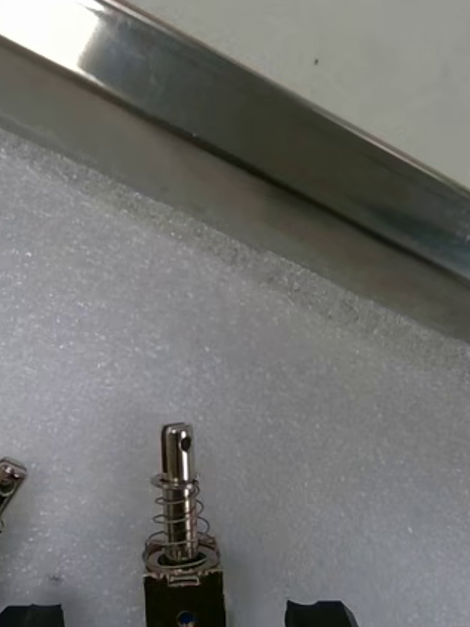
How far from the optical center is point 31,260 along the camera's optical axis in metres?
0.099

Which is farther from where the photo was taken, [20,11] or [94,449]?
[94,449]

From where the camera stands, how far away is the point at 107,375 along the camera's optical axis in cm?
10.4

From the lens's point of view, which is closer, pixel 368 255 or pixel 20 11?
pixel 20 11

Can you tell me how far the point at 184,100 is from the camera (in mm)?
76

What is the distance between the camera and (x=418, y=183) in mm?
83

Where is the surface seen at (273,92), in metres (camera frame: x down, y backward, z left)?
(-0.028, -0.078, -0.005)

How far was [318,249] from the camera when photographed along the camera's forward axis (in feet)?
0.320

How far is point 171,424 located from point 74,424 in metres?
0.018

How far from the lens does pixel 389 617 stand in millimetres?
119

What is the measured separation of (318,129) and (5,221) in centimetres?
5.4

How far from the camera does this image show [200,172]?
8.4 cm

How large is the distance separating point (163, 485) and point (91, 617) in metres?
0.031

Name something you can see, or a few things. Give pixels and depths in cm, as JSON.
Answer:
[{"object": "metal tray", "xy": [208, 80], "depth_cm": 7.6}]

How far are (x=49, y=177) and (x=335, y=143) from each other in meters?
0.049

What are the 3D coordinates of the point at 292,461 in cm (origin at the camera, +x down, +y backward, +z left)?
(2.9, -11.2, -1.1)

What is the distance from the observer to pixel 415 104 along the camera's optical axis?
0.118 m
